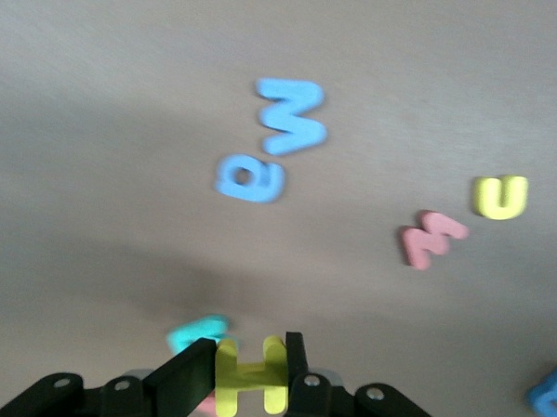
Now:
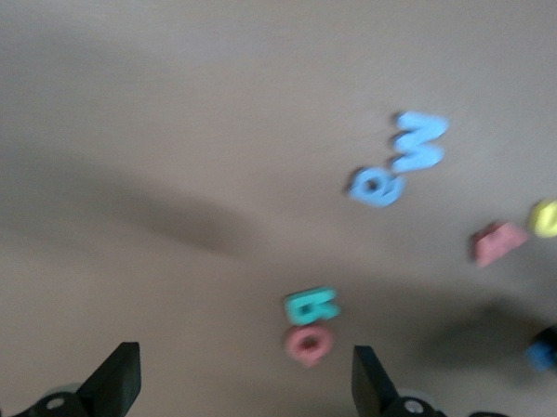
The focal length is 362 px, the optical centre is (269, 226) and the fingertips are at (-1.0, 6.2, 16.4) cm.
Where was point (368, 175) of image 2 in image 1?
[237, 163]
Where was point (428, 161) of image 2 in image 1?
[311, 136]
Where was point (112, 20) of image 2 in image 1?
out of view
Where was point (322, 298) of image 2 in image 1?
[209, 332]
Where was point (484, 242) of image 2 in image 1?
[415, 238]
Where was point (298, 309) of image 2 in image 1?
[181, 343]
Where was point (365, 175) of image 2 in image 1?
[234, 164]
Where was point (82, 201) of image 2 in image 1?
out of view
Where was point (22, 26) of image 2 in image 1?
out of view
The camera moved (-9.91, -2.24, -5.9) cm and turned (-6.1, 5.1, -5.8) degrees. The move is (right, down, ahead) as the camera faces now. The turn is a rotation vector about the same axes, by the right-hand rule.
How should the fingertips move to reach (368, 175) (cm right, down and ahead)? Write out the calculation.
Match in image 1: (237, 163)
Lens distortion: small
Without the rotation = (237, 163) rotated by (6.1, -5.1, 5.8) degrees = (212, 117)
Shift in x = 212 - 368 = -156 px
Pixels from centre = 212 - 269 = -57 px
Depth = (focal length * move right - pixels from centre * move ahead) / shift = (362 * (-9.91) - (-57) * (-5.9)) / (-156) = (-3587.42 - 336.3) / (-156) = -3923.72 / (-156) = 25.2 cm
Right of the camera = (x - centre x) * depth / focal length = (368 - 269) * 25.2 / 362 = 6.9 cm
Down from the camera = (y - centre y) * depth / focal length = (175 - 226) * 25.2 / 362 = -3.6 cm
Offset = (right, down, depth) - fingertips = (6.9, -3.6, 25.2) - (-1.0, 6.2, 16.4) = (7.9, -9.8, 8.8) cm
Between the fingers? no
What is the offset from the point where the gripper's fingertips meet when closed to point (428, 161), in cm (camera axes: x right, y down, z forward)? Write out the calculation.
Match in image 1: (311, 136)
Lens distortion: small
Without the rotation = (311, 136) rotated by (6.1, -5.1, 5.8) degrees = (291, 98)
Shift in x = 291 - 428 = -137 px
Pixels from centre = 291 - 269 = 22 px
Depth = (focal length * move right - pixels from centre * move ahead) / shift = (362 * (-9.91) - 22 * (-5.9)) / (-137) = (-3587.42 - (-129.8)) / (-137) = -3457.62 / (-137) = 25.2 cm
Right of the camera = (x - centre x) * depth / focal length = (428 - 269) * 25.2 / 362 = 11.1 cm
Down from the camera = (y - centre y) * depth / focal length = (161 - 226) * 25.2 / 362 = -4.5 cm
Offset = (right, down, depth) - fingertips = (11.1, -4.5, 25.2) - (-1.0, 6.2, 16.4) = (12.1, -10.7, 8.8) cm
Between the fingers? no
